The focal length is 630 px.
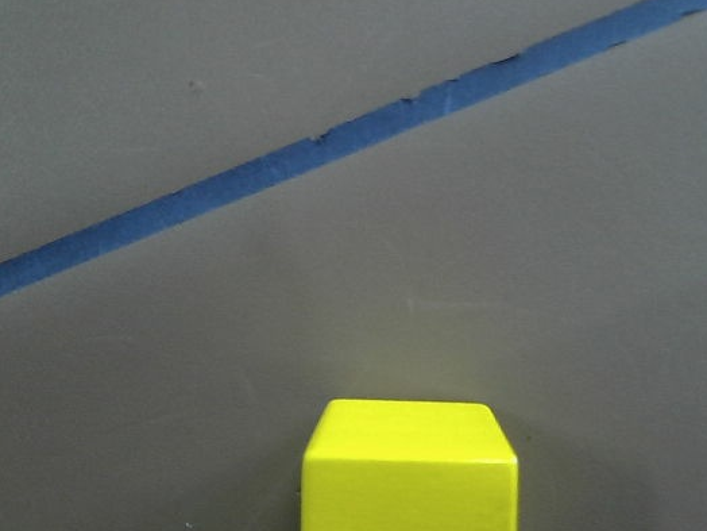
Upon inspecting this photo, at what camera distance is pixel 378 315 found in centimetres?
19.6

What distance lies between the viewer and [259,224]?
19.8cm

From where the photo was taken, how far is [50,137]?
0.204m

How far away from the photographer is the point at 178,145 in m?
0.200

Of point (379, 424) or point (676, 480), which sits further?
point (676, 480)

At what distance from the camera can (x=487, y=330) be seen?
0.633ft

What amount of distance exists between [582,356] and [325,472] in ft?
0.298

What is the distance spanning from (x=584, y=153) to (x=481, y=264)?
4.6 centimetres

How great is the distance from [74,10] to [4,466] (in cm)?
14.8

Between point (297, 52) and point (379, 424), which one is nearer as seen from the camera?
point (379, 424)

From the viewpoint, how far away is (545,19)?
190mm

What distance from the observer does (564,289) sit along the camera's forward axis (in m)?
0.191

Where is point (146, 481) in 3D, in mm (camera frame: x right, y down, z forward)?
(-66, 69, 202)

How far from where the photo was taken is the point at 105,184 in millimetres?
202

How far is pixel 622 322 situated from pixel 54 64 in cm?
19.6

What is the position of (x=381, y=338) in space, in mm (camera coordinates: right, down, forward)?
(9, 23, 196)

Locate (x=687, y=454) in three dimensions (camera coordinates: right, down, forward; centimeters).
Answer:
(10.2, 5.8, 18.8)

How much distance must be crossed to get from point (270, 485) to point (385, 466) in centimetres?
6.7

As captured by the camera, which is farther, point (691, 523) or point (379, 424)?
point (691, 523)

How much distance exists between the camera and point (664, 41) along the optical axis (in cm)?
18.8

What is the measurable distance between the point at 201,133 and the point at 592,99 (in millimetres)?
122
